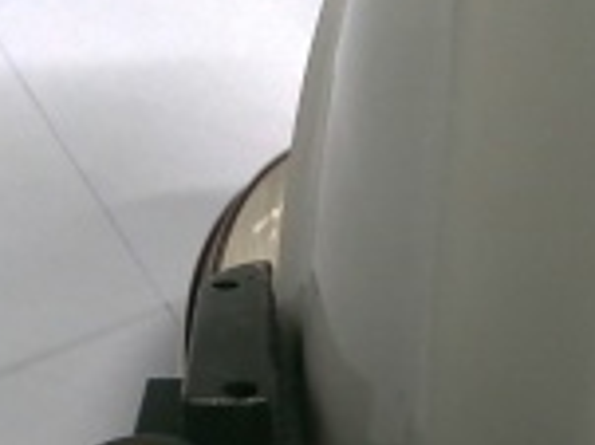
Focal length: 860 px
farther item, pixel (37, 261) vs pixel (455, 96): Pixel (37, 261).
camera depth of pixel (72, 167): 219 mm.
estimated depth of pixel (183, 309): 213 mm.
camera-to-pixel (313, 25) distance: 342 mm.
depth to pixel (195, 5): 298 mm.
3D distance between pixel (72, 167) and pixel (313, 25): 152 mm.
